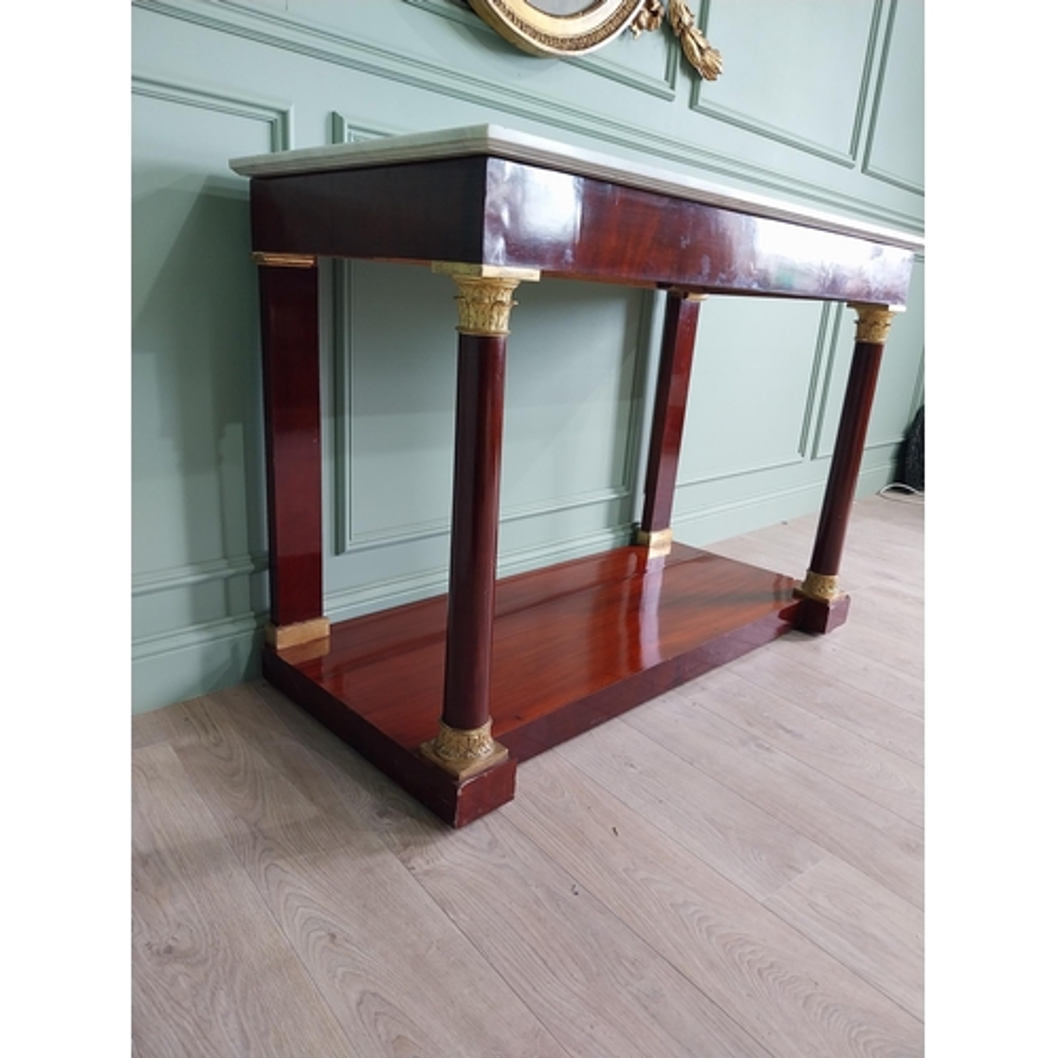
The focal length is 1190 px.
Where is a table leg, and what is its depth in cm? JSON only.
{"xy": [477, 517], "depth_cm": 156.2}
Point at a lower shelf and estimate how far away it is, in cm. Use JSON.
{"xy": [536, 659], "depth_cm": 197.8}
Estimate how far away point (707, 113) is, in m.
2.497
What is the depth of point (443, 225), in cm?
146.6
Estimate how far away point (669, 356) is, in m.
2.484
